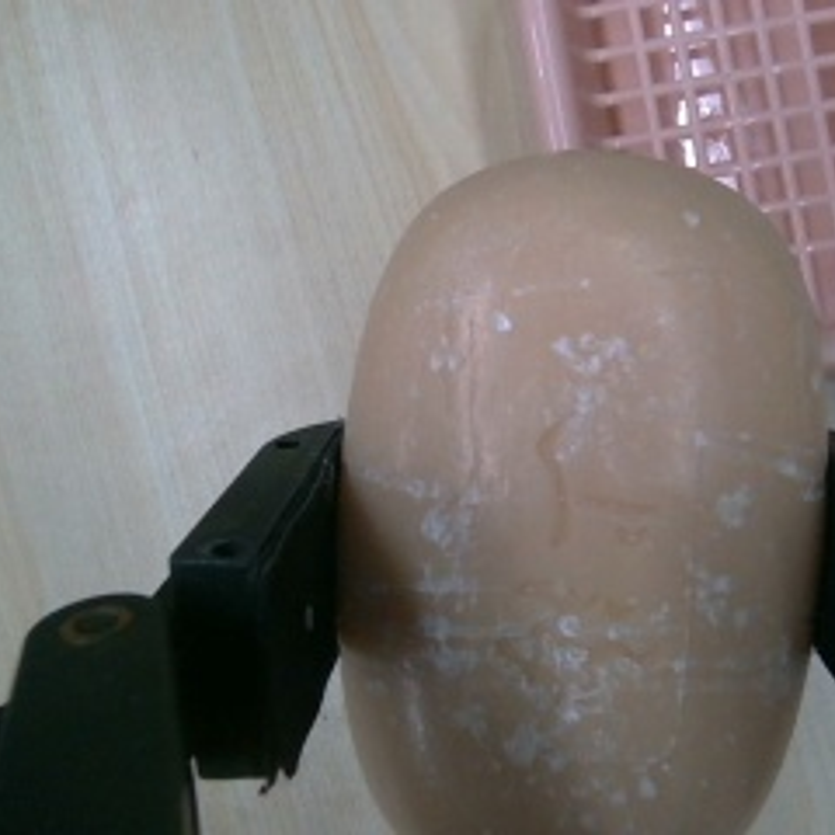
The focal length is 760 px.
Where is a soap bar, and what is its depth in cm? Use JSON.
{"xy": [589, 412], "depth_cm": 6.9}
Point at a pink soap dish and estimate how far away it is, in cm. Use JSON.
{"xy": [808, 95], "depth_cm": 15.6}
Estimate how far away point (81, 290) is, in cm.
17.9
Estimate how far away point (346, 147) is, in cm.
17.8
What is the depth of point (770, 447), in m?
0.07
